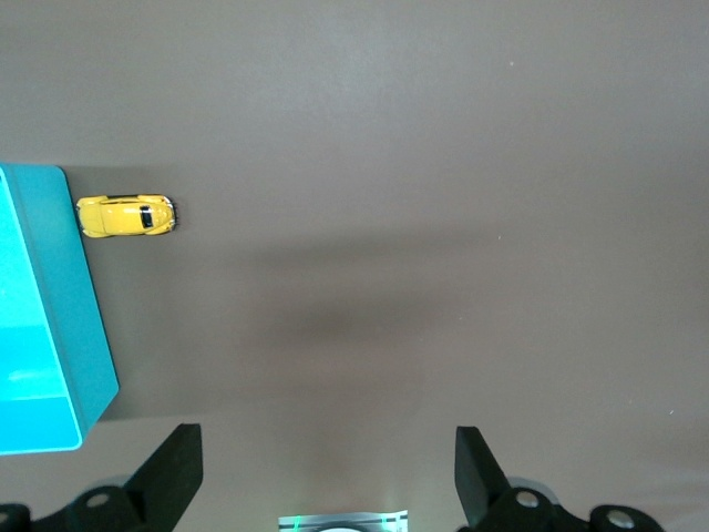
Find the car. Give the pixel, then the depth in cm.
<127, 216>, 49.0 centimetres

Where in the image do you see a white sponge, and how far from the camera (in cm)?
I don't see any white sponge in this image.

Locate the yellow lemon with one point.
I can't find the yellow lemon in this picture.

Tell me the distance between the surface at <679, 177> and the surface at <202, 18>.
57.4 centimetres

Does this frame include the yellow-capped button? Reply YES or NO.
NO

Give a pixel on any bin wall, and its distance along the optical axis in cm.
<68, 310>, 47.7 centimetres

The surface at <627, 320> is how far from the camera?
56.2 centimetres

